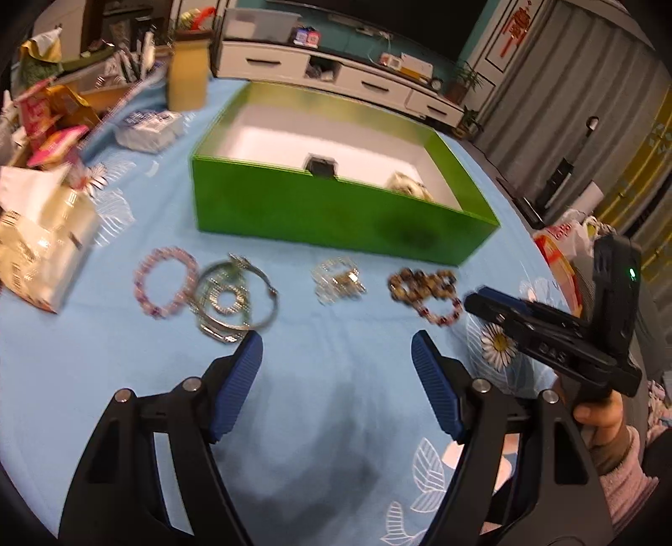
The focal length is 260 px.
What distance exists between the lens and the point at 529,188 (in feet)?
5.936

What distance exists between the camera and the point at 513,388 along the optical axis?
7.78 inches

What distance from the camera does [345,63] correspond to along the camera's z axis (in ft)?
4.596

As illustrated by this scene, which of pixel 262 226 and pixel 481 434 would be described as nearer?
pixel 481 434

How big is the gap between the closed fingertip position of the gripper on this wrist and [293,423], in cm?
6.8

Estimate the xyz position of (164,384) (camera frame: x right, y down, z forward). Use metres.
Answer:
(-0.107, 0.074, 0.122)

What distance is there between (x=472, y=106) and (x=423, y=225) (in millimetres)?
2782

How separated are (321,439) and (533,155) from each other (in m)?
2.669

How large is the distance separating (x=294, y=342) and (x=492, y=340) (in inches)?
8.02

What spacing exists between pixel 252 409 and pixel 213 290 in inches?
3.40

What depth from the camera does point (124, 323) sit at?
131mm

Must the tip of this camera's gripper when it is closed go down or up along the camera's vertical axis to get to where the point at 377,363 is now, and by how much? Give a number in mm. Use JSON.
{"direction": "down", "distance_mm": 37}

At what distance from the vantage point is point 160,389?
0.119m

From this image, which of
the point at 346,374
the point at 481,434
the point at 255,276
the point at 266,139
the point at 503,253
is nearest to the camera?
the point at 481,434

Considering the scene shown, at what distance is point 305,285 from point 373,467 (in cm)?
14.4

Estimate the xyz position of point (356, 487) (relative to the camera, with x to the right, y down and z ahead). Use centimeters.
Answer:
(1.3, 14.2, 11.9)

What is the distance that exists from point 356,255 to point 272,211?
0.286ft

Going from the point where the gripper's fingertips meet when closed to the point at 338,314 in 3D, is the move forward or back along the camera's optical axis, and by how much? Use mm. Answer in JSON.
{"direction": "forward", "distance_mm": 62}

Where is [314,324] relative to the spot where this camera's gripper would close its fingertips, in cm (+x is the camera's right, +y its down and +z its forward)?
(-1.5, 0.7, 5.1)

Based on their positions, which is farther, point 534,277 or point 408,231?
point 534,277

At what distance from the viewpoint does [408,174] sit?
1.173 feet

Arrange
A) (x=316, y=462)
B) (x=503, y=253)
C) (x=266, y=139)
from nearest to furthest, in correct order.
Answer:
(x=316, y=462), (x=266, y=139), (x=503, y=253)

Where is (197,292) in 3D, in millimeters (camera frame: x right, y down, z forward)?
(-98, 19, 163)

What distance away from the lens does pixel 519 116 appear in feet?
5.683

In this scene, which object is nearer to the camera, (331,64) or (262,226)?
(262,226)

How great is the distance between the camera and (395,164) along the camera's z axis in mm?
366

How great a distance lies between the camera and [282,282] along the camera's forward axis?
0.193m
